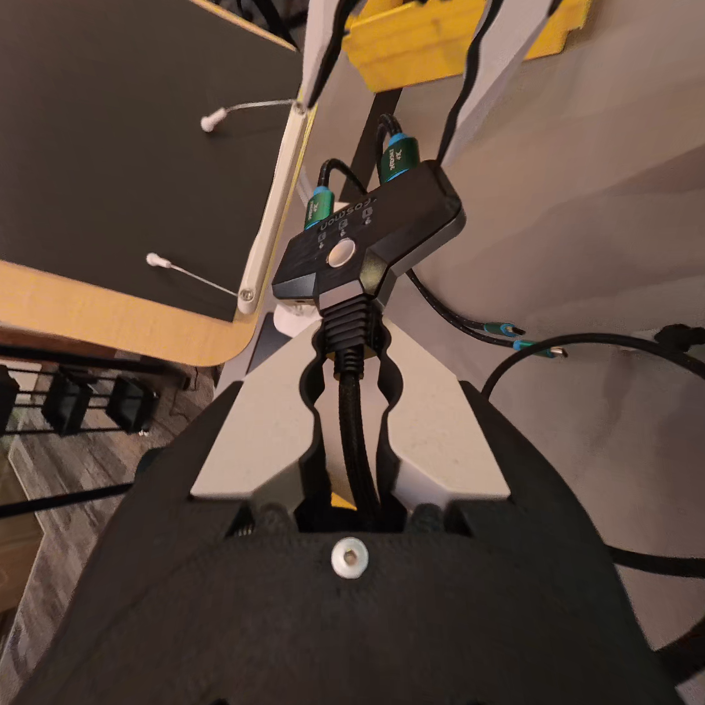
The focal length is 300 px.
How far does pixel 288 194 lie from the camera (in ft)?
1.00

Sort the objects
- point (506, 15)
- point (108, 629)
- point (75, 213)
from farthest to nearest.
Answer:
point (75, 213) > point (506, 15) > point (108, 629)

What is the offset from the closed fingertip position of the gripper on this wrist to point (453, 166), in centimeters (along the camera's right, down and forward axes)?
(13.3, -23.1, 24.0)

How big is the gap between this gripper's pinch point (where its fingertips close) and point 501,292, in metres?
0.26

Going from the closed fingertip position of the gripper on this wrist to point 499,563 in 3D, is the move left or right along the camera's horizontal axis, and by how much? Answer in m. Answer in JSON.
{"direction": "right", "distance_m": 0.024}

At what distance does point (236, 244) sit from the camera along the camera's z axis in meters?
0.29

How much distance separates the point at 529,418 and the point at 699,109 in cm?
33.1

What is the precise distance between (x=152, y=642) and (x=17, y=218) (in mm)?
366

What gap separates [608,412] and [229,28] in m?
0.52

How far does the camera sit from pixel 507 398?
0.32 metres

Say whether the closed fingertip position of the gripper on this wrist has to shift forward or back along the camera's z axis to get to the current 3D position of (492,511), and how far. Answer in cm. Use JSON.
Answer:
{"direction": "back", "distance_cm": 9.2}

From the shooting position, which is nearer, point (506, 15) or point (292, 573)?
point (292, 573)

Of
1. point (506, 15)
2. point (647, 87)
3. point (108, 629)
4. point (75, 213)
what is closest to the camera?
point (108, 629)

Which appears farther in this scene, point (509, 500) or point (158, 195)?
point (158, 195)

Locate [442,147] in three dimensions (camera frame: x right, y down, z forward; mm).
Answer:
(45, -104, 149)

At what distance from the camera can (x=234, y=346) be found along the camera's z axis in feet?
0.96

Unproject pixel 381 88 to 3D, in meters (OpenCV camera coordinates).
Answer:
(0.046, -0.418, 0.469)

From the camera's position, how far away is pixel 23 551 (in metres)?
2.17

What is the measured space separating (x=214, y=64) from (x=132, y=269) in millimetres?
215

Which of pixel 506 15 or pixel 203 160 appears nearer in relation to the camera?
pixel 506 15

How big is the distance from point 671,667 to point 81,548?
2.92 m

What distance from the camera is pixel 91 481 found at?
6.819ft

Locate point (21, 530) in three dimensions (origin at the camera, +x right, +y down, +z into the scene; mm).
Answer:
(-2495, 1341, 2229)

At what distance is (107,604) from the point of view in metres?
0.05

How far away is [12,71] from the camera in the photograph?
10.06 inches

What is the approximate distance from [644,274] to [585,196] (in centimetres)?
10.2

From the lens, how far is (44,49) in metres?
0.26
